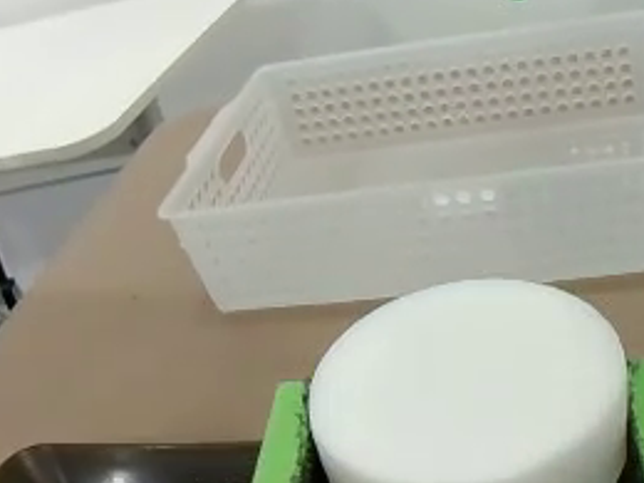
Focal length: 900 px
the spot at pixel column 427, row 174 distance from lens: 597 millimeters.
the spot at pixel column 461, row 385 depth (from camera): 139 millimeters.
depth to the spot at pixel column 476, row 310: 152 millimeters.
